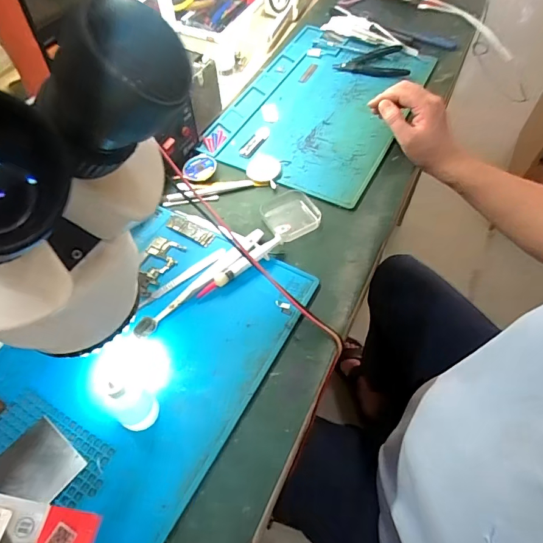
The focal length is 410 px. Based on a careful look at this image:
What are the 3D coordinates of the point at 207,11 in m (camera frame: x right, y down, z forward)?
(-0.119, -0.488, 0.767)

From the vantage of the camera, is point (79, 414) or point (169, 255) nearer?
point (79, 414)

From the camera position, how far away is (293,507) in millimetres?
569

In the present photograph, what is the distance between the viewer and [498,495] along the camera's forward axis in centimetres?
25.1

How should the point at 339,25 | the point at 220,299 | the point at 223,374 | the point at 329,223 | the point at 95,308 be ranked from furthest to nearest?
1. the point at 339,25
2. the point at 329,223
3. the point at 220,299
4. the point at 223,374
5. the point at 95,308

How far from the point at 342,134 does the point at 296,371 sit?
13.91 inches

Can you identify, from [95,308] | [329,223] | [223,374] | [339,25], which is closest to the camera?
[95,308]

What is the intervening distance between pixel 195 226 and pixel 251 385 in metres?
0.207

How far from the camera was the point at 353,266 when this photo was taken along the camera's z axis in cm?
46.5

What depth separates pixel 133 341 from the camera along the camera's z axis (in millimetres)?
412

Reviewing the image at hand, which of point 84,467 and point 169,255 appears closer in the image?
point 84,467

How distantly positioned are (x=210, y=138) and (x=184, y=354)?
32.3 cm

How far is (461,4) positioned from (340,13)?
0.714 feet

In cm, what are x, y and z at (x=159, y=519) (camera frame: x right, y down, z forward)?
(-9.1, 20.3, 33.4)

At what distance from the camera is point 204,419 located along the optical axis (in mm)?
381

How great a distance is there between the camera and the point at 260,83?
649mm

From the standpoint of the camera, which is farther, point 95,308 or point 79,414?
point 79,414

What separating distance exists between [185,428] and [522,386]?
281 millimetres

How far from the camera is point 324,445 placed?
605 millimetres

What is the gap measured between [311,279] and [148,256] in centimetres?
19.2

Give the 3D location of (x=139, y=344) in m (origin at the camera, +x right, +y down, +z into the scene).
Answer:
(-0.133, 0.074, 0.411)

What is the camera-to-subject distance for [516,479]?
0.808 ft

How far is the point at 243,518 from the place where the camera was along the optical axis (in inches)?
13.10
